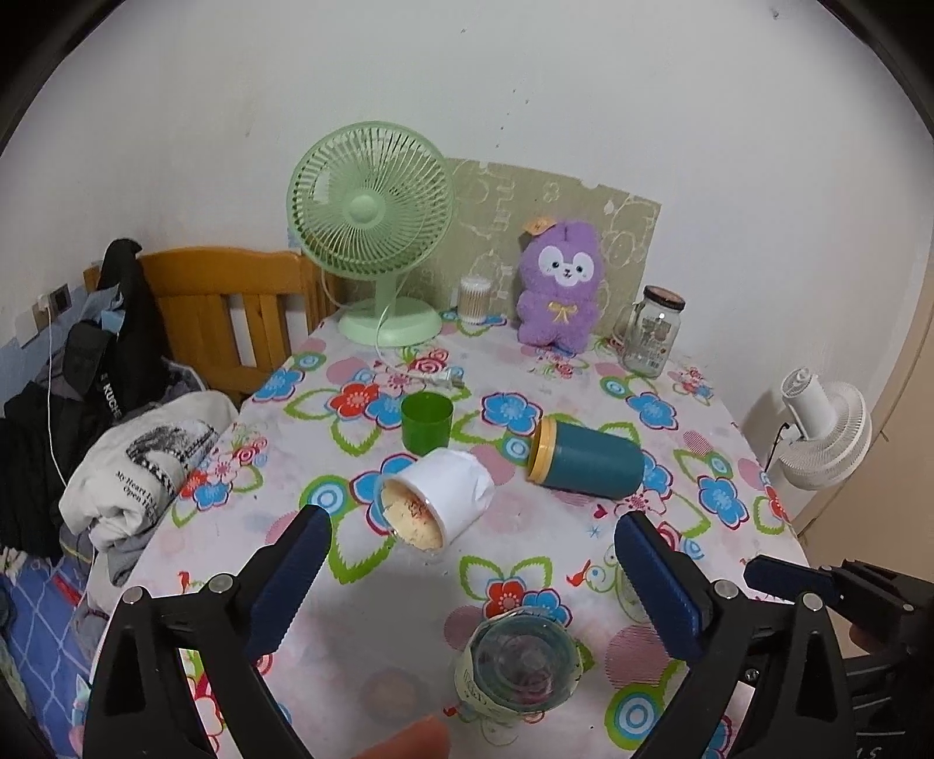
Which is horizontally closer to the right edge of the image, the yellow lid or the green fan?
the yellow lid
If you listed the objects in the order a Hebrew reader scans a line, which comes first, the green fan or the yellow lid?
the yellow lid
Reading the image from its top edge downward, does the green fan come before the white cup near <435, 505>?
yes
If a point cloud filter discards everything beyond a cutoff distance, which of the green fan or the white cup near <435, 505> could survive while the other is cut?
the white cup
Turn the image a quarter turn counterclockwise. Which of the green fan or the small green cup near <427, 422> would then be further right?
the small green cup
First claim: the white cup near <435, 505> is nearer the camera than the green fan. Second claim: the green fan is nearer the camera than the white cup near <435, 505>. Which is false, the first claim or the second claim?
the second claim
